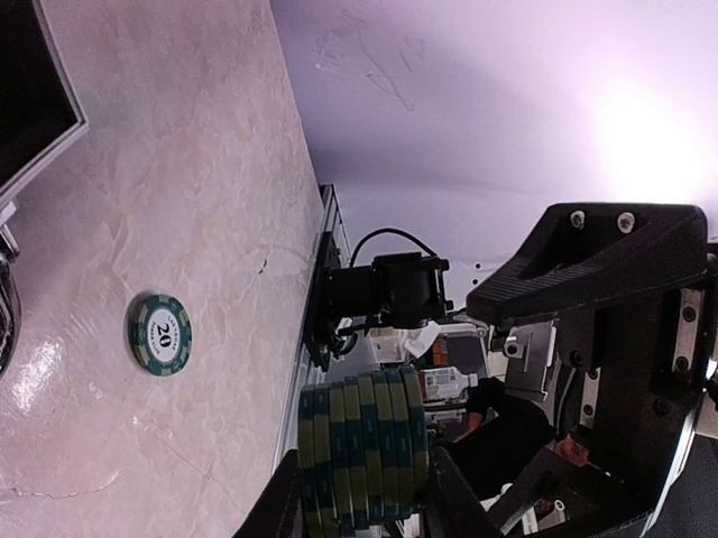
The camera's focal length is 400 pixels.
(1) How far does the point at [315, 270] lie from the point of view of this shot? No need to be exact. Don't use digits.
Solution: Forty-nine centimetres.
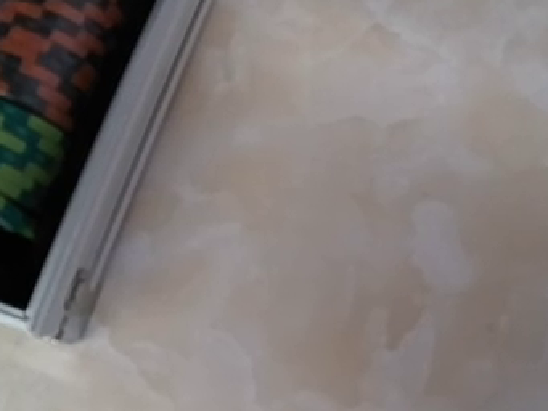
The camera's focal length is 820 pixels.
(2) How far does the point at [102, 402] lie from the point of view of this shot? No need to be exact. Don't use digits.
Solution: Twenty-one centimetres.
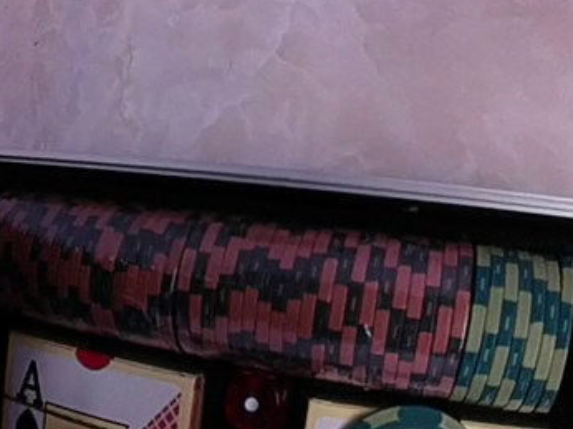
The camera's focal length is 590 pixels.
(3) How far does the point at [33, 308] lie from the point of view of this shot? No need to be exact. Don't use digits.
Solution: Fifteen centimetres.
